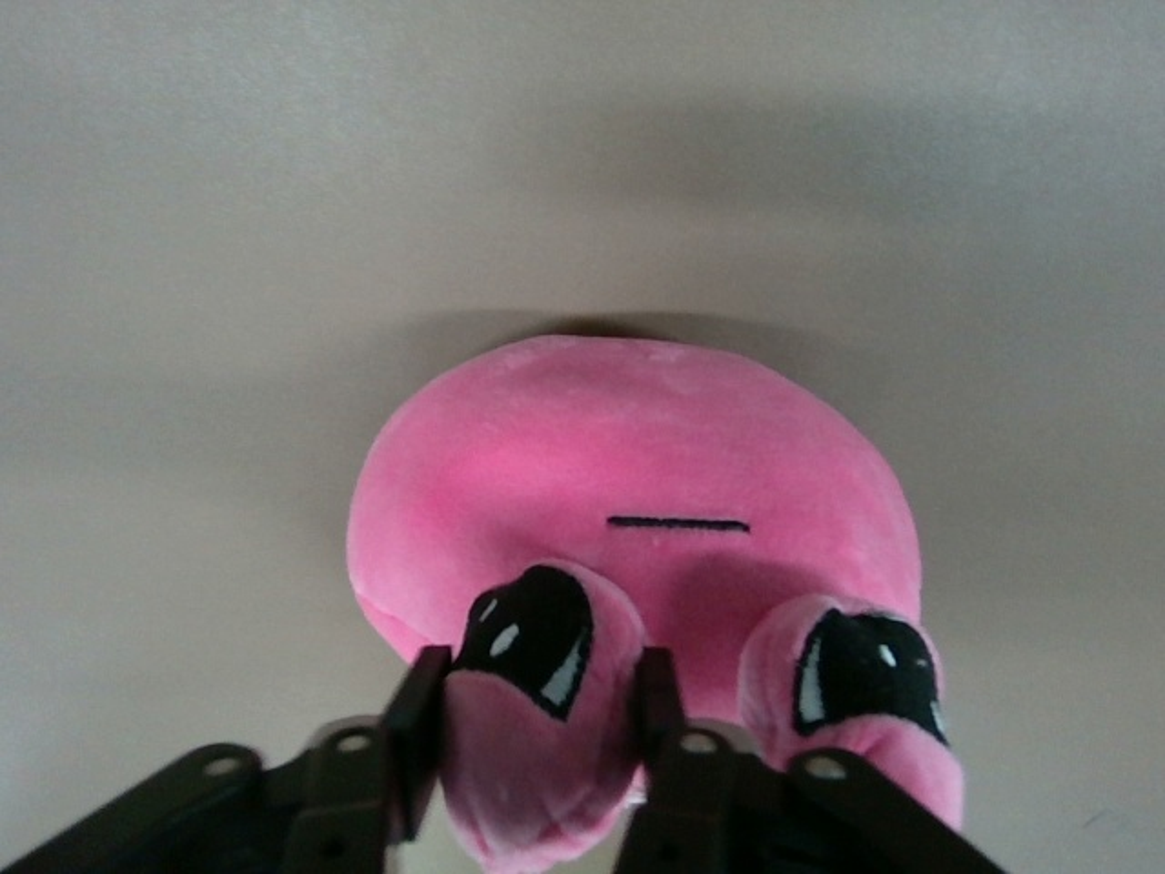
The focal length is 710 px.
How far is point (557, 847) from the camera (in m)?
0.125
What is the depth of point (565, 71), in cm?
24.0
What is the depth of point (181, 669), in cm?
34.9
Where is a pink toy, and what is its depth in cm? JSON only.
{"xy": [579, 501], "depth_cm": 17.8}
